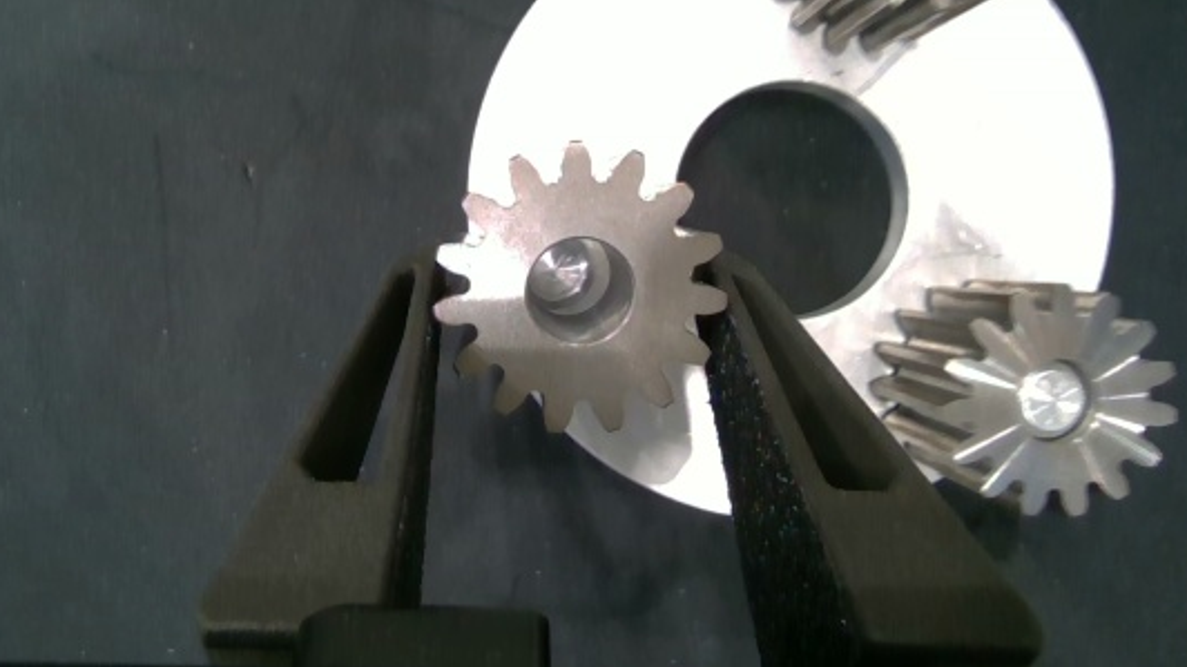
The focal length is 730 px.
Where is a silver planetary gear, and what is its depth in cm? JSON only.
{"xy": [583, 300], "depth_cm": 11.3}
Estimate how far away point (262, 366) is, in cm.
16.2
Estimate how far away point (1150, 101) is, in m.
0.165
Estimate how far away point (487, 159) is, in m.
0.152
